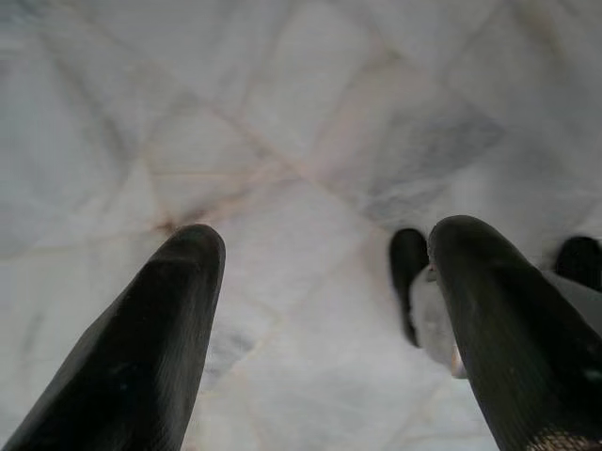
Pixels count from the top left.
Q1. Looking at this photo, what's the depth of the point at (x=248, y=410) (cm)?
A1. Somewhere near 67.6 centimeters.

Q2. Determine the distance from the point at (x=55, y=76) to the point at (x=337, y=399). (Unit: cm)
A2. Just about 91.0 centimeters.

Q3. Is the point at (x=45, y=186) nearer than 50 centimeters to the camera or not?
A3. nope

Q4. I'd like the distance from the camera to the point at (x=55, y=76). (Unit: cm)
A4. The point at (x=55, y=76) sits about 85.6 centimeters away.

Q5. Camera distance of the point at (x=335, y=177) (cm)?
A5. About 65.0 centimeters from the camera.

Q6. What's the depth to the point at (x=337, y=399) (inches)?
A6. Depth: 25.9 inches.

